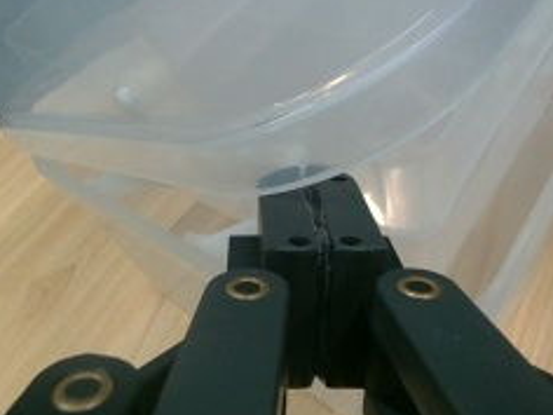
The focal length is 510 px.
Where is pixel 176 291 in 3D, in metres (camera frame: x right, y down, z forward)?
(-0.051, 0.043, 0.257)

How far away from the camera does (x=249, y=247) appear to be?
0.098 metres

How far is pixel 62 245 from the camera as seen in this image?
0.307 meters

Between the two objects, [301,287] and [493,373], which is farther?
[301,287]

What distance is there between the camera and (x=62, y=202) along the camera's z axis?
0.330 m

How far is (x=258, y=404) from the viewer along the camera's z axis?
55 mm

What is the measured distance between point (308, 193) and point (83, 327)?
197 millimetres

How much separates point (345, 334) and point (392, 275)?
0.015 metres

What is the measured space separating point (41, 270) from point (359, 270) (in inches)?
10.34

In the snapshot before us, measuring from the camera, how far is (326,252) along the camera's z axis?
9.0 cm

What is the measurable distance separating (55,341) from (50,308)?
0.022m

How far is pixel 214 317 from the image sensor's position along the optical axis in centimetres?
7.0

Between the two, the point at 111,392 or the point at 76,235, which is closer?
the point at 111,392

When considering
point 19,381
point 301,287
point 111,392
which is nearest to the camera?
point 111,392

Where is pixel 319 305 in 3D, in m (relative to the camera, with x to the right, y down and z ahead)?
(0.008, 0.017, 0.089)

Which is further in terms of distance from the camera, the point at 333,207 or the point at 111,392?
the point at 333,207

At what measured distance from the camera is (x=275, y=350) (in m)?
0.064

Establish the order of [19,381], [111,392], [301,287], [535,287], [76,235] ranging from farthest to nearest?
[76,235], [19,381], [535,287], [301,287], [111,392]

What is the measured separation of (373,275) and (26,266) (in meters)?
0.275

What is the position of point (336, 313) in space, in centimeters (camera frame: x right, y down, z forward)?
(1.0, 1.8, 8.7)

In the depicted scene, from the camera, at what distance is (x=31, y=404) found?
5.6 cm

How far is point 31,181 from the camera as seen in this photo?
0.352 metres
